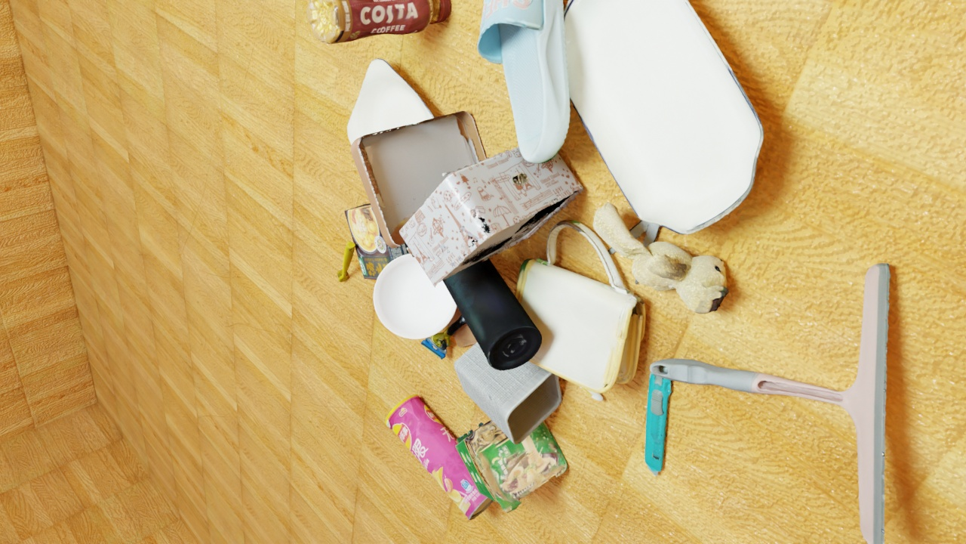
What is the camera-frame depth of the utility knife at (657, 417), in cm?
81.0
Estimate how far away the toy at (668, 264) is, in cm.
70.1
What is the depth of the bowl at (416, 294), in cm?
98.1
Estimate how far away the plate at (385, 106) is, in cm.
95.5
